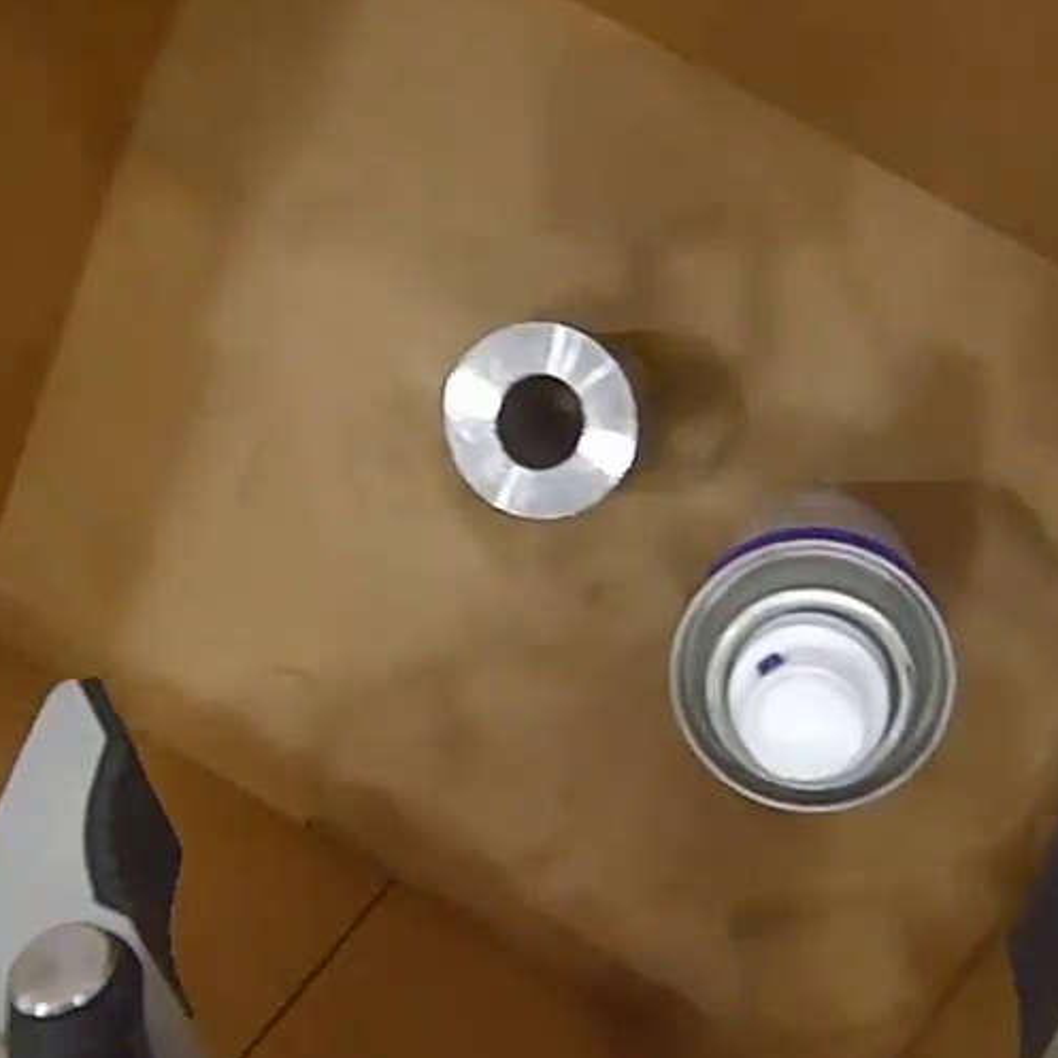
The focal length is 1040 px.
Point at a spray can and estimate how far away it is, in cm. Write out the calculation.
Location: (812, 667)
Edge pixels: (725, 556), (906, 778)
Size in the image = sqrt((906 - 725)^2 + (778 - 556)^2) = 286 px
Physical size ≈ 4.5 cm
Distance from the camera = focal length * physical size / size in the image = 1040 * 4.5 / 286 = 16.4 cm
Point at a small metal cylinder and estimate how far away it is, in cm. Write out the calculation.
Location: (537, 409)
Edge pixels: (443, 419), (639, 419)
Size in the image = 639 - 443 = 196 px
Physical size ≈ 4.2 cm
Distance from the camera = focal length * physical size / size in the image = 1040 * 4.2 / 196 = 22.3 cm
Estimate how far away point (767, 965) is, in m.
0.280
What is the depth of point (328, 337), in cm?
27.1
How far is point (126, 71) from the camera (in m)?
0.255
